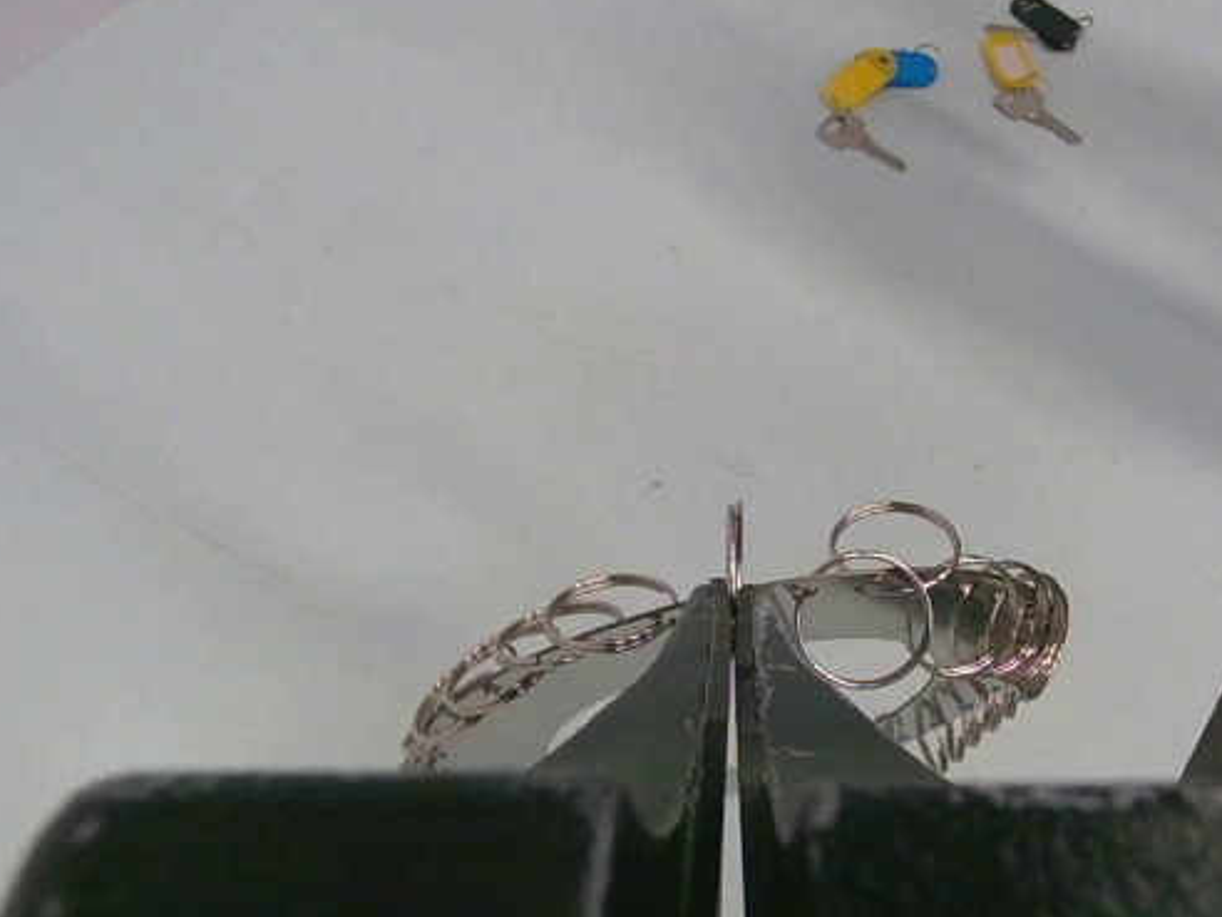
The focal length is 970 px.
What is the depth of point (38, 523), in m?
0.422
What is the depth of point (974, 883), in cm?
3.3
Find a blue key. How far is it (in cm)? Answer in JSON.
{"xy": [915, 68], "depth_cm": 54.8}
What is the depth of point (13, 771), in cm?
37.6
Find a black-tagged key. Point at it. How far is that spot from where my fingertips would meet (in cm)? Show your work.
Where the fingertips would meet: at (731, 608), depth ≈ 14.9 cm
Black-tagged key: at (1051, 26), depth ≈ 57.0 cm
Forward = object depth − fingertip depth = 57.0 − 14.9 = 42.1 cm
Right of the fingertips ≈ 18.4 cm
Down from the fingertips ≈ -29.3 cm
Total distance = √(forward² + right² + down²) = √(42.1² + 18.4² + (-29.3)²) = 54.5 cm
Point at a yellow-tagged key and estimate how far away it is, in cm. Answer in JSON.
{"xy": [865, 75], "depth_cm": 54.5}
